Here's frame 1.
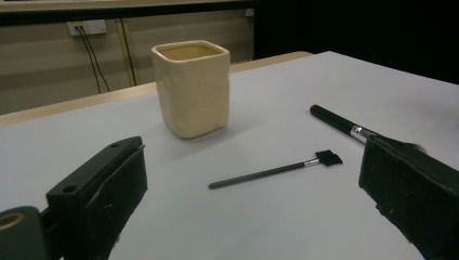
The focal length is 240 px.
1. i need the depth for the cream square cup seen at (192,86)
About 10.7 in
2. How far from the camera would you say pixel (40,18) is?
About 32.6 in
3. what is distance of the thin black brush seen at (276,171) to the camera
About 10.5 in
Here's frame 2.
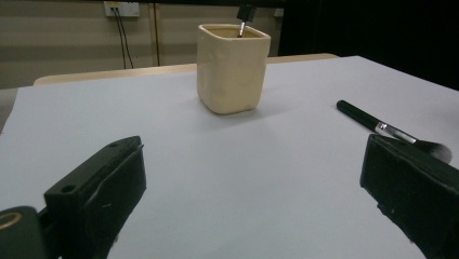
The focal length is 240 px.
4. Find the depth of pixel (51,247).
About 2.2 in
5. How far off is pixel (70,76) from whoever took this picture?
About 18.0 in
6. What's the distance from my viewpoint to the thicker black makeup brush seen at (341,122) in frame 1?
About 13.2 in
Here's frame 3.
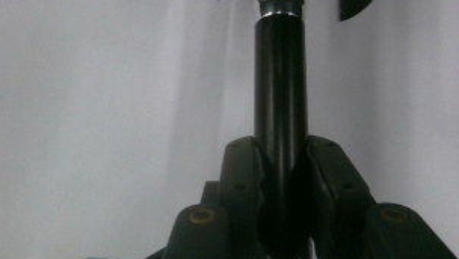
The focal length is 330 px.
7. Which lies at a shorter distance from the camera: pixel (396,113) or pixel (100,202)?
Pixel (100,202)
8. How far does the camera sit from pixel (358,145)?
About 5.8 in
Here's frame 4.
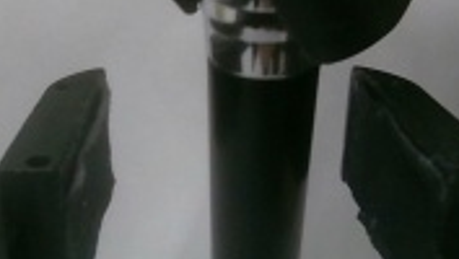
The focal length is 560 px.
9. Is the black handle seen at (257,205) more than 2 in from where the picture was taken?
Yes
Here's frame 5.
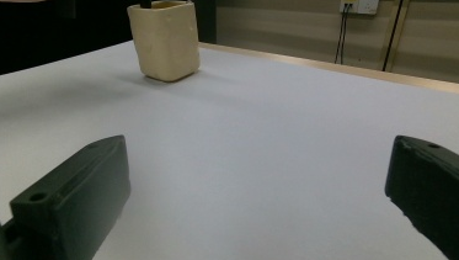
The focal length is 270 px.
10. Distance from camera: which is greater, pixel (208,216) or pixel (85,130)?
Pixel (85,130)
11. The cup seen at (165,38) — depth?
About 15.0 in
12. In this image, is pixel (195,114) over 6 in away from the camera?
Yes
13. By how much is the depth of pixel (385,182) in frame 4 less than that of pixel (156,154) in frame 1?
8.1 in
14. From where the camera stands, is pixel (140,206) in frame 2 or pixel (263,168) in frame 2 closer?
Pixel (140,206) in frame 2
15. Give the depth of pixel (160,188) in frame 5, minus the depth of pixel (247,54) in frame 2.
-2.7 in
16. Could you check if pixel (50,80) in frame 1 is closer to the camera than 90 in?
Yes
